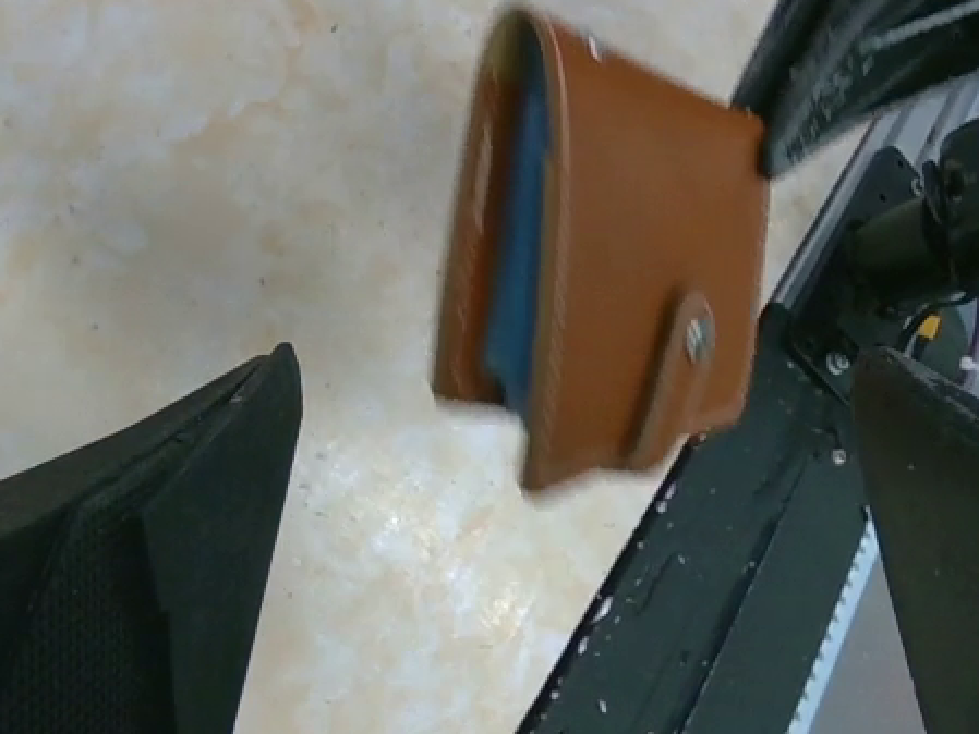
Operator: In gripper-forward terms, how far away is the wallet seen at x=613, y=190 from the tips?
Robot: 1.5 in.
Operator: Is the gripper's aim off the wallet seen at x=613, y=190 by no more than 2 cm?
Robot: Yes.
